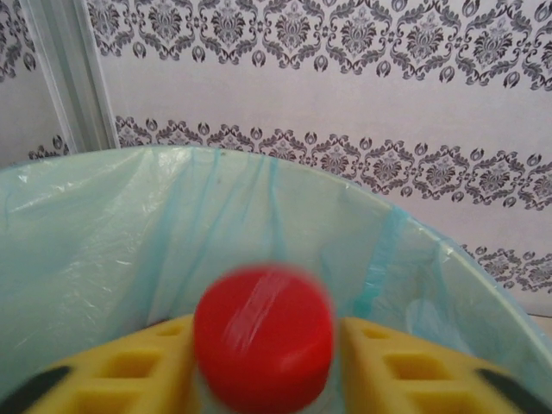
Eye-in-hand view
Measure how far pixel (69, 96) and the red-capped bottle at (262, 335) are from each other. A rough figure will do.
About 36 centimetres.

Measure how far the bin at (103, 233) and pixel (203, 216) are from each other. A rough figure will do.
About 6 centimetres.

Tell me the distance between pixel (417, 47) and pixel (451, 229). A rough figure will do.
About 23 centimetres.

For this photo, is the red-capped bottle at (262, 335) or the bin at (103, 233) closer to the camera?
The red-capped bottle.

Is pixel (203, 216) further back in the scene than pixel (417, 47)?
No.

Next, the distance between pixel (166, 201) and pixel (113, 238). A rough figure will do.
About 4 centimetres.

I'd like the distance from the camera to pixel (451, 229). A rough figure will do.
About 42 centimetres.

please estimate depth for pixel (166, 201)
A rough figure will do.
About 20 centimetres.

